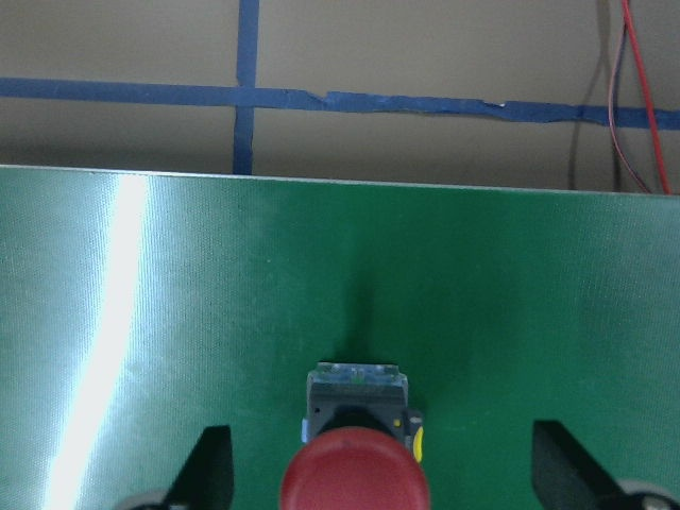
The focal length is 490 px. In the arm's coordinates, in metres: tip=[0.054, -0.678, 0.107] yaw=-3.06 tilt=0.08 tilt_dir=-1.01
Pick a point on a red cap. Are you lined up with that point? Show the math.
Red cap: pixel (353, 468)
Going straight down, the gripper lands at: (378, 432)
Error right in the picture ≈ -0.007 m
Error up in the picture ≈ 0.000 m
Picture right, in the arm's axes = (cos(yaw), sin(yaw)) = (cos(-3.06), sin(-3.06)) = (-0.997, -0.082)
Picture up, in the arm's axes = (-sin(yaw), cos(yaw)) = (0.082, -0.997)
Move = error right × picture right + error up × picture up = -0.007 × (-0.997, -0.082) + 0.000 × (0.082, -0.997) = (0.007, 0.001) m
New position = tip + move = (0.054, -0.678) + (0.007, 0.001) = (0.061, -0.677) m
Distance to move = √(0.007² + 0.001²) = 0.007 m
Lined up (within 0.02 m)? 0.007 < 0.02, so yes
